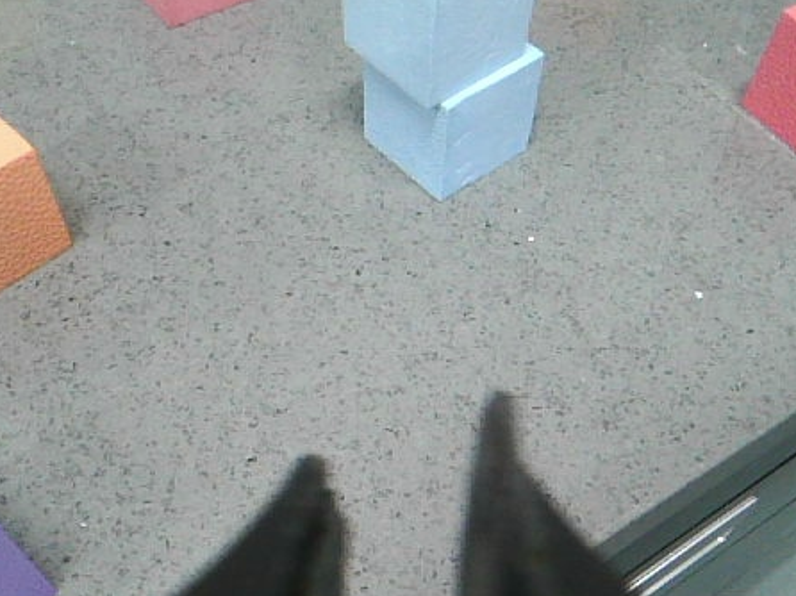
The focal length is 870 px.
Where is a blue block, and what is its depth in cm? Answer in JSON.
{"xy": [436, 2], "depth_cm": 34.2}
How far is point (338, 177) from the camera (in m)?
0.435
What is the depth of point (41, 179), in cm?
36.6
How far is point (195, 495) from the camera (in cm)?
33.3
